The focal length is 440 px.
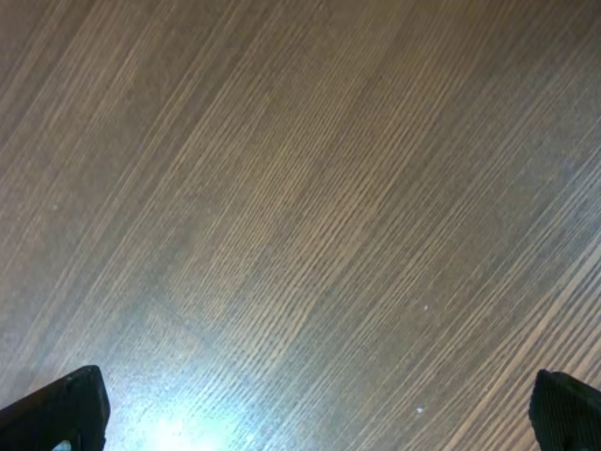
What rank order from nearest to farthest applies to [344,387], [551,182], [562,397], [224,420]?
[562,397], [551,182], [344,387], [224,420]

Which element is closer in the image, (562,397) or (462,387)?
(562,397)

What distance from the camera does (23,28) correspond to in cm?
35.0

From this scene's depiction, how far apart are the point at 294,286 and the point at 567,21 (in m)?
0.238

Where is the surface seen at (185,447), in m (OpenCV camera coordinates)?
(-0.083, 0.160, 0.324)

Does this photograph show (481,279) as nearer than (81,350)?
Yes

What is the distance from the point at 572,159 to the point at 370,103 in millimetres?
129

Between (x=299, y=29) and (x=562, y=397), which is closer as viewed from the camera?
(x=562, y=397)

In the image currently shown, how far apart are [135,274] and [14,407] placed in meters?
0.267

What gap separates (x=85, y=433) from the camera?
0.289ft

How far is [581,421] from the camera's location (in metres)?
0.075

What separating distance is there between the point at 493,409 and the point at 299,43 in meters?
0.269

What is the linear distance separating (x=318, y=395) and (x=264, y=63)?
0.228 m

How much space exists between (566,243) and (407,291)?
101 mm

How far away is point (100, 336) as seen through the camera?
0.339m

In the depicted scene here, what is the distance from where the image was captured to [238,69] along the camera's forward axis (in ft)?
1.011

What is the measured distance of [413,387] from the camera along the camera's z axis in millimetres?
283

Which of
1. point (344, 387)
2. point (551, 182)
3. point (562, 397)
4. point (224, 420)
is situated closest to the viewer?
point (562, 397)

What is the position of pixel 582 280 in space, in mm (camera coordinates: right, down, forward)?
(172, 34, 257)

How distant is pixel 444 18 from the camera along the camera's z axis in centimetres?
27.3

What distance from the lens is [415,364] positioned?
28.3 cm

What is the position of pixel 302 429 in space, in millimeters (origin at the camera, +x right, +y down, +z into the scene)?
(2, 140, 302)

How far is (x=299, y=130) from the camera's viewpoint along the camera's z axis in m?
0.298
